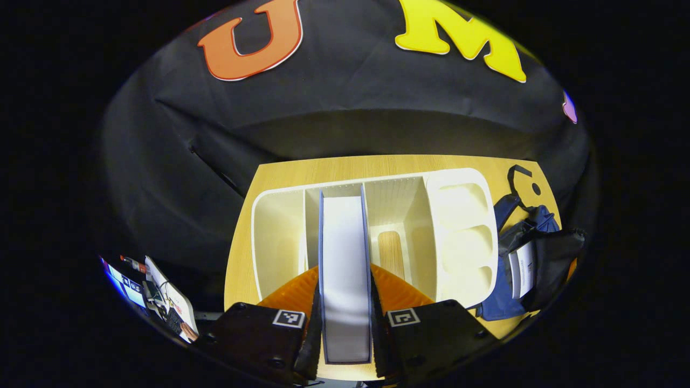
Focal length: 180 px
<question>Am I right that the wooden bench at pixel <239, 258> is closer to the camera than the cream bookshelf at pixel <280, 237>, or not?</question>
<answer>No.</answer>
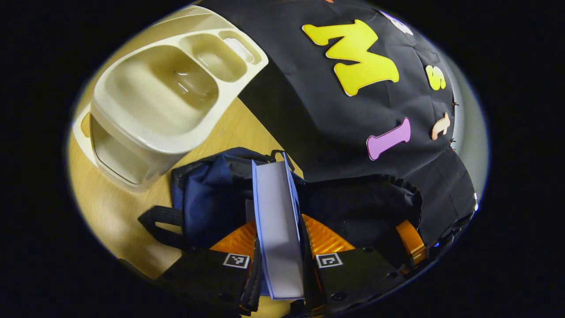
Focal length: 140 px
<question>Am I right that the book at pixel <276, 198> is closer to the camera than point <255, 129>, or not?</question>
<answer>Yes.</answer>
